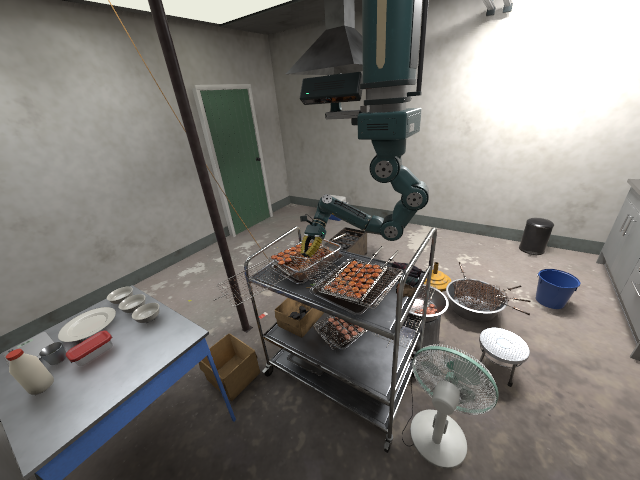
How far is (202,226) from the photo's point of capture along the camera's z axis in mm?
3851

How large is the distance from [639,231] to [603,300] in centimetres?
65.3

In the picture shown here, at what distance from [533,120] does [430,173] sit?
1164mm

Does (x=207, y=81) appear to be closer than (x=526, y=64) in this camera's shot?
No

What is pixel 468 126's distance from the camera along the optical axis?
3210 mm

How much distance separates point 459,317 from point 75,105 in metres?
3.977

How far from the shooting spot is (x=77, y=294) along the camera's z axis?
280.6 centimetres

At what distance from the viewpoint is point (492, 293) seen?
2462mm

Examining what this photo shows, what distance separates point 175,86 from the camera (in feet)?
5.088

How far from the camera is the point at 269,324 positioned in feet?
8.183

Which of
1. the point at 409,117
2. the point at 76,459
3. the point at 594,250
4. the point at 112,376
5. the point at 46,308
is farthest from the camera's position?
the point at 594,250

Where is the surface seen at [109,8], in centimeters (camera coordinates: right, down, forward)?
(-198.9, -218.7, 256.9)

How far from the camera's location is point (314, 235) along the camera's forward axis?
114.4 cm

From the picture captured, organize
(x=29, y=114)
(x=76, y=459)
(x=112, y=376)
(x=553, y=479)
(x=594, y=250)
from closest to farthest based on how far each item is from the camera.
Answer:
(x=76, y=459), (x=112, y=376), (x=553, y=479), (x=29, y=114), (x=594, y=250)

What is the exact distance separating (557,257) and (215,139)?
438.6 cm

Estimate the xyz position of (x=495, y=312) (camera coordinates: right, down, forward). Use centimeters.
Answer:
(140.8, 58.2, 218.2)

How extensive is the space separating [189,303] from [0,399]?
170.3cm

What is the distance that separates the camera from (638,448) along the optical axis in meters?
1.464

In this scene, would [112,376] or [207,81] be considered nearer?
[112,376]

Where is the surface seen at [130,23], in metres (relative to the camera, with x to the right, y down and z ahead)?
(-1.897, -2.167, 2.723)

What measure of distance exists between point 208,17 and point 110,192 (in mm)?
2218

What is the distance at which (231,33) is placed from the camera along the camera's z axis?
3.634 meters

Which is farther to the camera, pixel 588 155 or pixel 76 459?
pixel 588 155
